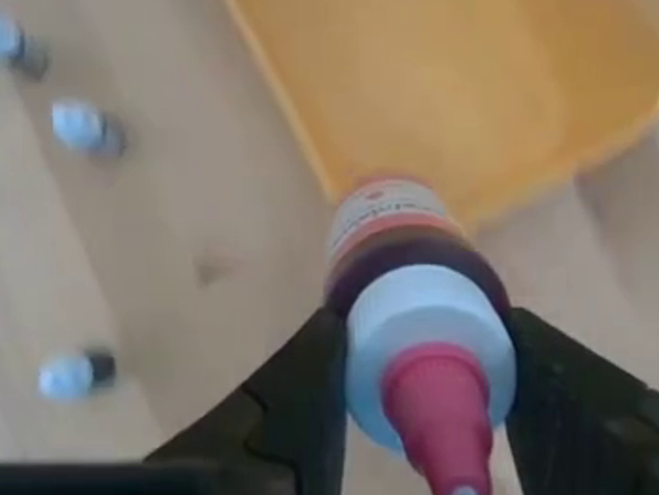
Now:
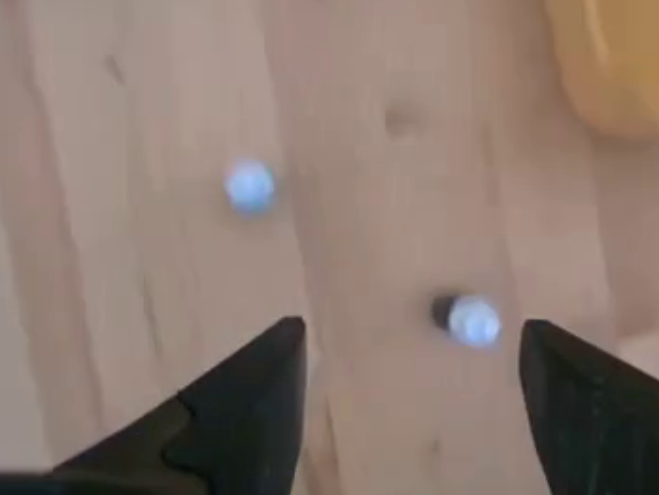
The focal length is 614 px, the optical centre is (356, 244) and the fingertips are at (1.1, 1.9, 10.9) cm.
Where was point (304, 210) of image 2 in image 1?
[142, 371]
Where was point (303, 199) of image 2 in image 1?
[138, 361]
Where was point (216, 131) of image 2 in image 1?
[52, 323]
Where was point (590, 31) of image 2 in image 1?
[316, 160]
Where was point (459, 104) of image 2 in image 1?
[261, 238]
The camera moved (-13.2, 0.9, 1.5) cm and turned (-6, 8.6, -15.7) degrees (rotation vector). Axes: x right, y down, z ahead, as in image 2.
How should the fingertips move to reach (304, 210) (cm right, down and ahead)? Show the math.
Same point in image 1: (142, 371)
Lens distortion: small
With the camera's turn undone = (142, 371) rotated by (6, -8.6, 15.7) degrees = (16, 233)
Shift in x = 16 − 304 = -288 px
Pixels from centre = 16 − 356 = -340 px
Depth = (focal length × move right − pixels from centre × move ahead) ÷ shift = (614 × (-13.2) − (-340) × 1.5) ÷ (-288) = (-8104.8 − (-510)) ÷ (-288) = -7594.8 ÷ (-288) = 26.4 cm
Right of the camera = (x − centre x) × depth ÷ focal length = (304 − 356) × 26.4 ÷ 614 = -2.2 cm
Down from the camera = (y − centre y) × depth ÷ focal length = (210 − 244) × 26.4 ÷ 614 = -1.5 cm
From the fingertips = (right, down, depth) − fingertips = (-2.2, -1.5, 26.4) − (1.1, 1.9, 10.9) = (-3.3, -3.4, 15.5) cm
If I closed now, would that point be between the fingertips? no
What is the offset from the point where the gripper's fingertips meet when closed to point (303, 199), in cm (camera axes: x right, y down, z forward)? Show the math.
Same point in image 1: (138, 361)
Lens distortion: small
With the camera's turn undone = (138, 361) rotated by (6, -8.6, 15.7) degrees = (14, 222)
Shift in x = 14 − 303 = -289 px
Pixels from centre = 14 − 356 = -342 px
Depth = (focal length × move right − pixels from centre × move ahead) ÷ shift = (614 × (-13.2) − (-342) × 1.5) ÷ (-289) = (-8104.8 − (-513)) ÷ (-289) = -7591.8 ÷ (-289) = 26.3 cm
Right of the camera = (x − centre x) × depth ÷ focal length = (303 − 356) × 26.3 ÷ 614 = -2.3 cm
Down from the camera = (y − centre y) × depth ÷ focal length = (199 − 244) × 26.3 ÷ 614 = -1.9 cm
From the fingertips = (right, down, depth) − fingertips = (-2.3, -1.9, 26.3) − (1.1, 1.9, 10.9) = (-3.4, -3.8, 15.4) cm
If I closed now, would that point be between the fingertips? no
